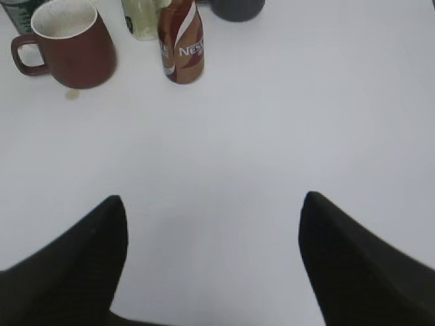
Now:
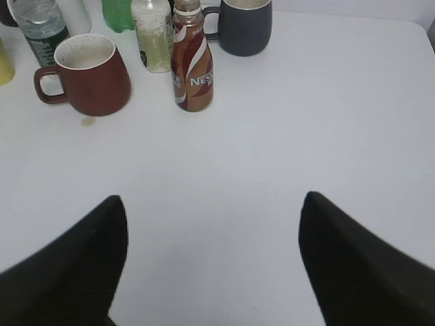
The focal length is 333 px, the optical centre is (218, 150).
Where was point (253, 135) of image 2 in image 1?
[246, 108]
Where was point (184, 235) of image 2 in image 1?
[176, 213]
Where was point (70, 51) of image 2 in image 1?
[48, 18]
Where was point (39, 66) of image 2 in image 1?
[17, 34]
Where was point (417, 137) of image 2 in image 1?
[416, 109]
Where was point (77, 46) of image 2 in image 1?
[56, 12]
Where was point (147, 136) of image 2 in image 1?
[135, 110]
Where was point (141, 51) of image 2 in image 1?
[126, 17]
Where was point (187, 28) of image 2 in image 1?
out of view
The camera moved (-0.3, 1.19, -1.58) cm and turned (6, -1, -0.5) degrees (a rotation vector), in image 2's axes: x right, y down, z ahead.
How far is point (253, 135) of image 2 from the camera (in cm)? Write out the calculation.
In image 1: (246, 108)
Lens distortion: small
Corrected for the turn = (246, 108) rotated by (-6, 1, 0.5) degrees = (252, 143)
Shift in y = 143 - 135 = 8 px, too small to triangulate
Estimated depth ~ 45.0 cm
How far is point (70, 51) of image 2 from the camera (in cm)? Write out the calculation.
In image 1: (48, 18)
Lens distortion: small
Corrected for the turn = (48, 18) rotated by (-6, 1, 0.5) degrees = (62, 56)
Shift in x = 62 - 70 = -8 px, too small to triangulate
Estimated depth ~ 45.0 cm
